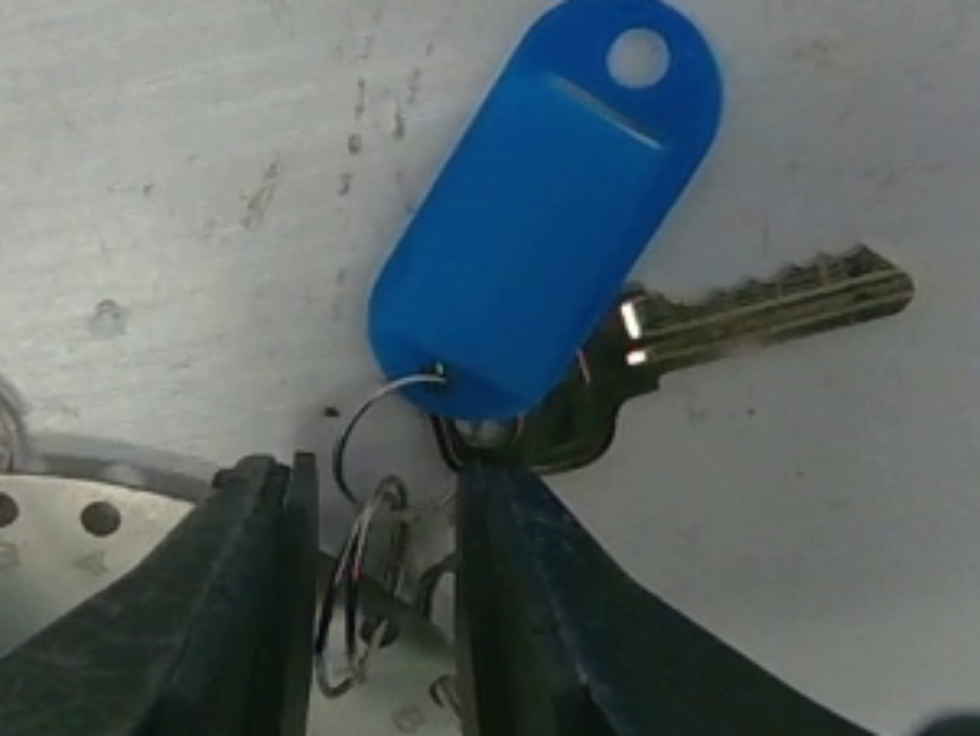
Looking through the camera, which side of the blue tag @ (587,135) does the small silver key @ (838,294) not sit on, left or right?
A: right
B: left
B
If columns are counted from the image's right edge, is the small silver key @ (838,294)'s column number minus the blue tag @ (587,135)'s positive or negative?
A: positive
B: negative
B
